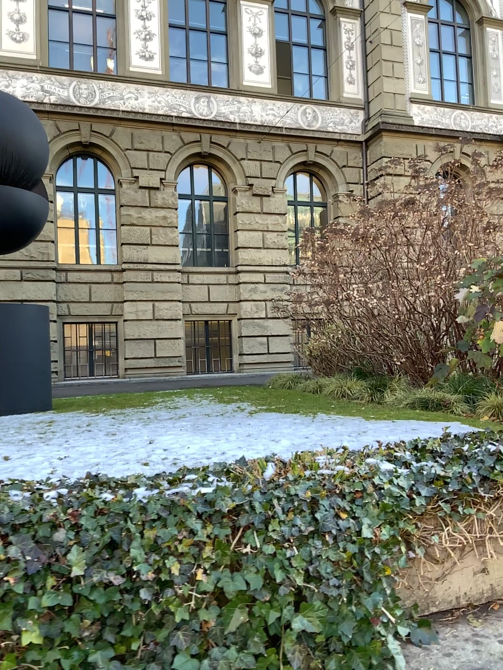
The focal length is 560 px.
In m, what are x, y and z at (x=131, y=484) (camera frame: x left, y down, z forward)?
(0.43, 0.57, 2.02)

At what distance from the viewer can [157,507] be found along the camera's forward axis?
6.15 feet

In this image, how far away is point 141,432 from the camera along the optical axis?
4.27 metres

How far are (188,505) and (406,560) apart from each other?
865 millimetres

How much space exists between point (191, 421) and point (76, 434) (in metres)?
1.00

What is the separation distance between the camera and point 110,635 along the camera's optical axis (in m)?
1.64

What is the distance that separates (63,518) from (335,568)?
89cm

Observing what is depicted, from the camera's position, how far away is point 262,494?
200 centimetres

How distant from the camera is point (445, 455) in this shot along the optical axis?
243cm

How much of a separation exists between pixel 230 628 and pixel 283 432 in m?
2.44

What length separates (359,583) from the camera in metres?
1.84

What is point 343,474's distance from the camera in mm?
2189

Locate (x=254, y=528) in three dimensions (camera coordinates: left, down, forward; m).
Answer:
(-0.01, 0.67, 1.85)

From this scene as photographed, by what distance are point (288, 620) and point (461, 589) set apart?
919 millimetres

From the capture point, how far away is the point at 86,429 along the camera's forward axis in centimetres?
458

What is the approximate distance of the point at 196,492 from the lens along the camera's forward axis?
6.56 ft

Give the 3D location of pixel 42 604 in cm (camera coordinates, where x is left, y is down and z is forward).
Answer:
(59, 78, 157)
